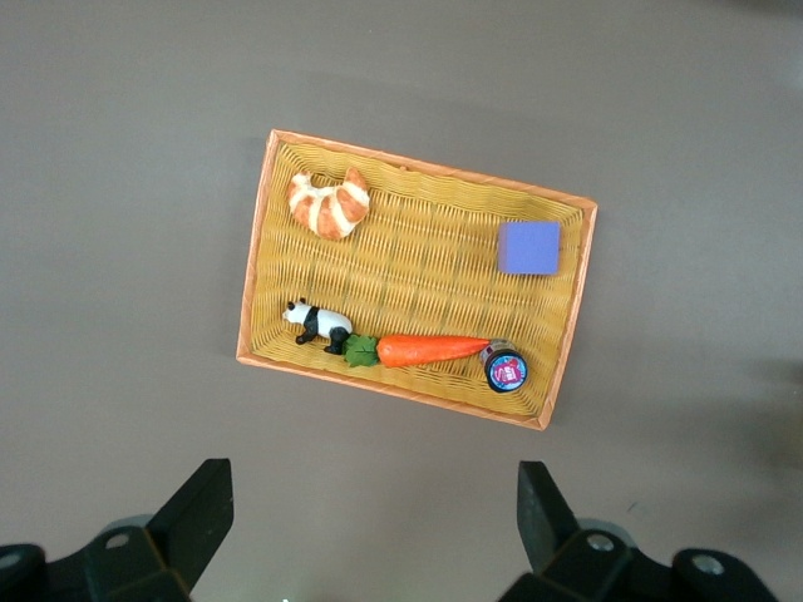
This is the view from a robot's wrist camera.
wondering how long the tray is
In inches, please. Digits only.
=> 15.8
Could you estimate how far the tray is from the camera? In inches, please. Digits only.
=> 25.3
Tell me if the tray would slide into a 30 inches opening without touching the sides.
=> yes
